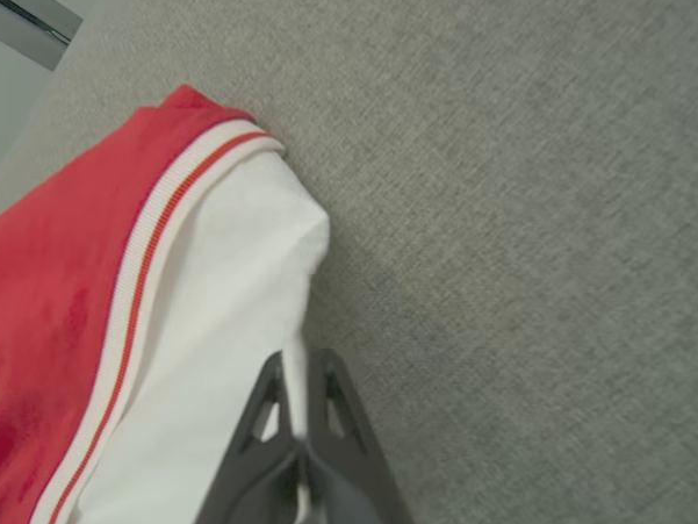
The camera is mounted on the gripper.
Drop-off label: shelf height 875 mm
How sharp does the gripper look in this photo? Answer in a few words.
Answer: Blurry and out of focus.
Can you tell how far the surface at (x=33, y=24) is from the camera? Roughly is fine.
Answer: 683 mm.
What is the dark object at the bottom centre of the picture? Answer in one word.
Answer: Gripper
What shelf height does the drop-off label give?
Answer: The label gives a shelf height of 875 mm.
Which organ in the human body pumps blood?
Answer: The heart pumps blood around the human body.
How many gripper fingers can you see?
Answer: You can see two gripper fingers.
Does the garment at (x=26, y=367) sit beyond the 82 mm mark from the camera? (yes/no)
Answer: Yes.
